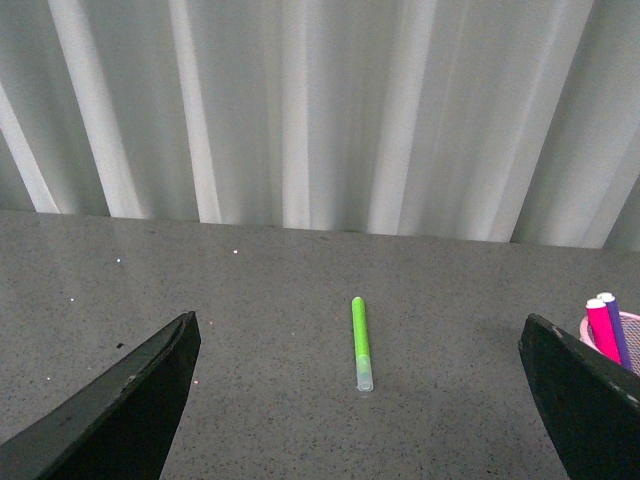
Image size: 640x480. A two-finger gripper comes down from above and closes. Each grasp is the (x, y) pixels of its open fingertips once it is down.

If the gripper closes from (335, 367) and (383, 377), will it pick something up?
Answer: No

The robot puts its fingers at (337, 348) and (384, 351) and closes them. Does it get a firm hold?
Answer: Yes

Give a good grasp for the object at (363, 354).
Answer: [[344, 339], [376, 340]]

